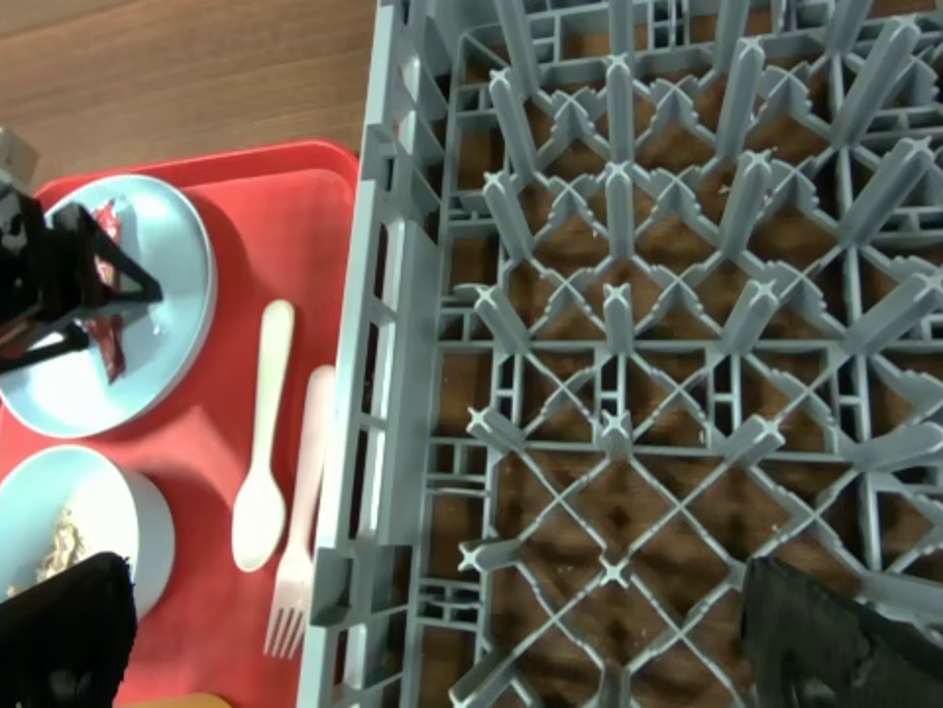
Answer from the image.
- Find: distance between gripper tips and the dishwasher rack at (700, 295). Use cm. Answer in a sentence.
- Measured from the fingertips, the dishwasher rack at (700, 295) is 27.0 cm away.
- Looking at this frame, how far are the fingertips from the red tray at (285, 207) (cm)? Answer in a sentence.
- The red tray at (285, 207) lies roughly 36.2 cm from the fingertips.
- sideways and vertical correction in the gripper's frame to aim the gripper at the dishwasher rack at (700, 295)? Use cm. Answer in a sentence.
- The alignment correction needed for the dishwasher rack at (700, 295) in the tool frame is 13.2 cm to the right and 3.6 cm down.
